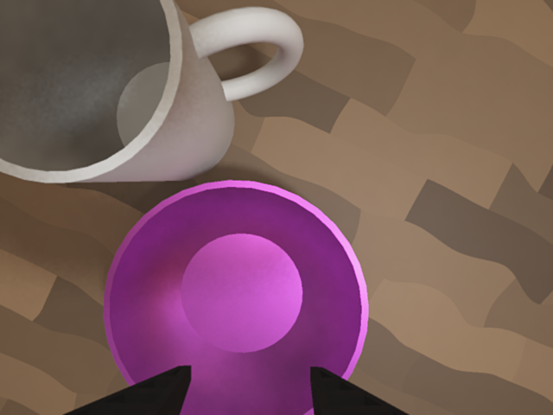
Q1. Tell me the distance from the viewpoint to the point at (495, 288). Reply in plain English.
A1. The camera is 21.1 cm from the point at (495, 288).

Q2. depth from camera for the mug @ (117, 84)
Reply in plain English.
A2. It's about 18.9 cm away.

Q3. Estimate how far the mug @ (117, 84) lies from the bowl @ (236, 298) in the physical scene. Reply in plain English.
A3. The distance is about 13.3 cm.

Q4. How far back from the lens is the bowl @ (236, 298)? Reply in plain English.
A4. Estimated at 20.7 cm.

Q5. i need the depth for the point at (528, 94)
Reply in plain English.
A5. Depth: 20.2 cm.

Q6. I want to know how far the point at (276, 231) is from the camera. Reply in plain English.
A6. I'd say 20.0 cm.

Q7. Not the pixel distance, the real one: how far is the point at (276, 231) from the point at (528, 94)? Reply in plain English.
A7. Just about 16.0 cm.

